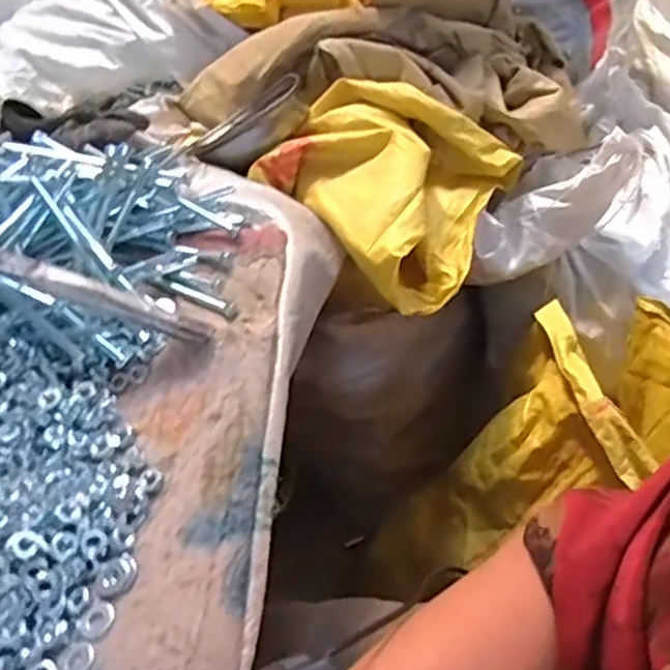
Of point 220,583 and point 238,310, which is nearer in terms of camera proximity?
point 220,583

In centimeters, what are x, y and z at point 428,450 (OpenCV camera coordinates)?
(12.4, 14.8, 91.8)

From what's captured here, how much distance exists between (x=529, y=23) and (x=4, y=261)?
0.579 metres

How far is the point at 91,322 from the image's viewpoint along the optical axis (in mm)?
525

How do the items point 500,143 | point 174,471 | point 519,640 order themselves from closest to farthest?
point 519,640 < point 174,471 < point 500,143

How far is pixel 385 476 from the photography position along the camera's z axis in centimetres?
93.6

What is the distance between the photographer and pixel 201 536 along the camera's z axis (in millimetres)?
441

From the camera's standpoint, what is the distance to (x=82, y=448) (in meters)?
0.480

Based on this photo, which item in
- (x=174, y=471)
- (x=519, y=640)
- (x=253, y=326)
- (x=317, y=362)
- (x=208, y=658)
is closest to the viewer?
(x=519, y=640)

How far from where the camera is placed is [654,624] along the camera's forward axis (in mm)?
261

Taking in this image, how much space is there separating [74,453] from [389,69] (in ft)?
1.514

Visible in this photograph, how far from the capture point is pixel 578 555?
11.60 inches

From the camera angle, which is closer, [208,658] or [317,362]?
[208,658]

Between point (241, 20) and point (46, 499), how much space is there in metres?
0.572

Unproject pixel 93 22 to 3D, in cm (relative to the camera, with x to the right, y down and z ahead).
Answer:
(-28.6, -37.8, 85.3)

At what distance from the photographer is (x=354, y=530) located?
0.991 metres

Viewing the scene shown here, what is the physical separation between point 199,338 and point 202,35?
0.487 m

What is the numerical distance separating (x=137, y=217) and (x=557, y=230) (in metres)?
0.411

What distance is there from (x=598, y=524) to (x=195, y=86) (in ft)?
2.177

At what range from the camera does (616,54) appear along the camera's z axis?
0.745 m

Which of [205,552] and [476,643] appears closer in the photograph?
[476,643]

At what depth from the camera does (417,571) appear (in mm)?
775

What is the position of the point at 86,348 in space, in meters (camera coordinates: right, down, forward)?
(-0.169, 0.007, 0.521)
